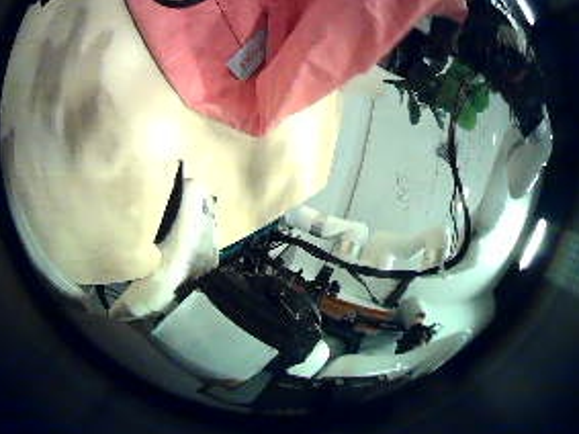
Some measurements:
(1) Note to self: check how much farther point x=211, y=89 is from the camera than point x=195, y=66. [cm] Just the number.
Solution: 3.5
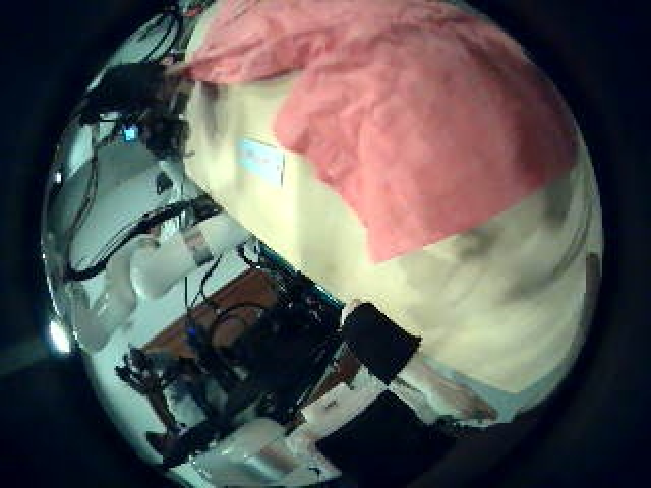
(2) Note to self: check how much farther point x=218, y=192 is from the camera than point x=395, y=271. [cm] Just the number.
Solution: 17.8
